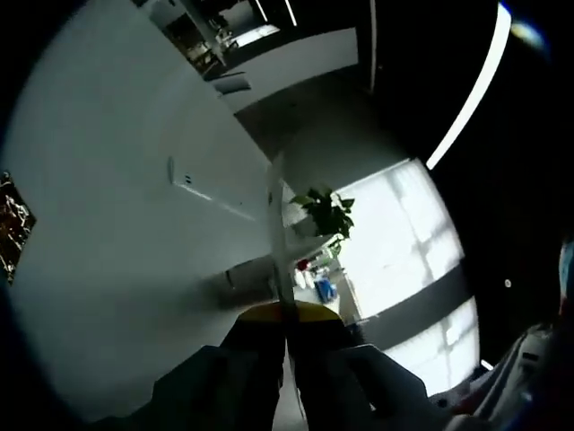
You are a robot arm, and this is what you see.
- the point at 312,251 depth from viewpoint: 201 mm.
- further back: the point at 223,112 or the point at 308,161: The point at 308,161.
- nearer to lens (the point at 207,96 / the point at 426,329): The point at 207,96.
